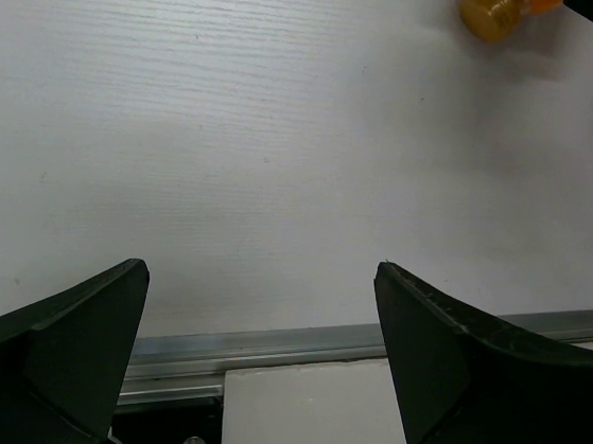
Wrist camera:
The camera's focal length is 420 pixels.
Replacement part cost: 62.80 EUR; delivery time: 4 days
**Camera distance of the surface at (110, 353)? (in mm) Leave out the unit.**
116

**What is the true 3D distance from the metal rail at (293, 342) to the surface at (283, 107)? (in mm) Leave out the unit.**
183

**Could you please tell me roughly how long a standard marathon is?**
A standard marathon is about 42.2 kilometres long.

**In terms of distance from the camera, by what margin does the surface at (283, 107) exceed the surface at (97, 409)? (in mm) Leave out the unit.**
186

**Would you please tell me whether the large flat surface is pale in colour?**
Yes, it is.

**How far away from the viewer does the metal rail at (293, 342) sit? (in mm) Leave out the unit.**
336

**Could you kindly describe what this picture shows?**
It shows a pale, faintly grained flat surface seen from above, with two dark gripper fingers at the lower corners, a shiny amber and orange object at the top right, and metal rails along the lower edge.

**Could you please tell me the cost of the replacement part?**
62.80 EUR

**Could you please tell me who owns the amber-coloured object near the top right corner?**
Sorry, the photo can't show that.

